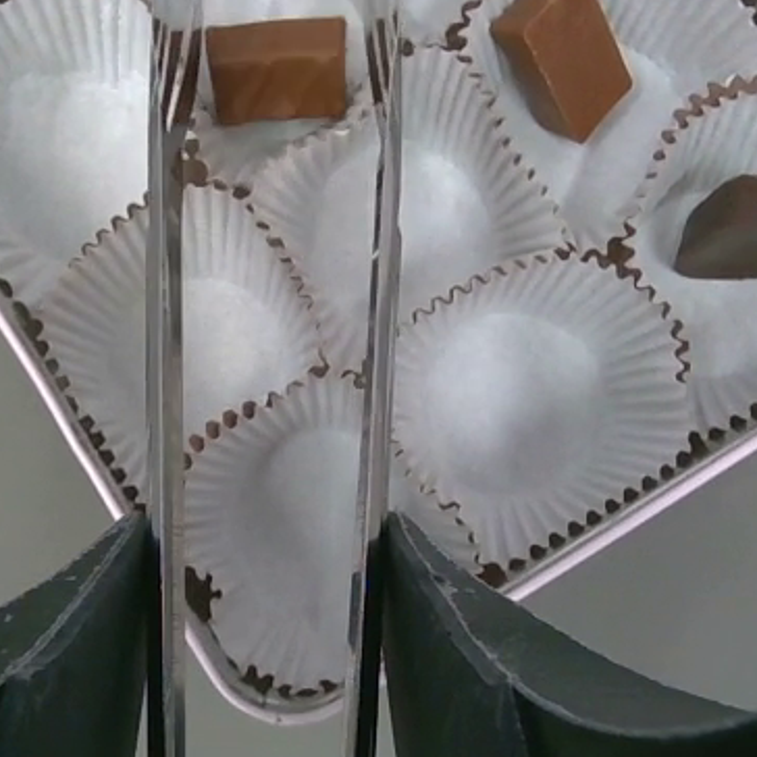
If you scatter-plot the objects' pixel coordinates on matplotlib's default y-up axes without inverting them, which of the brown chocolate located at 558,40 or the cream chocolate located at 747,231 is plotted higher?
the cream chocolate
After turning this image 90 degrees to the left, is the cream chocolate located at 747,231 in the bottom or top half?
top
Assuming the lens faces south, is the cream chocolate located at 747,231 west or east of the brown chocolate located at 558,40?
west
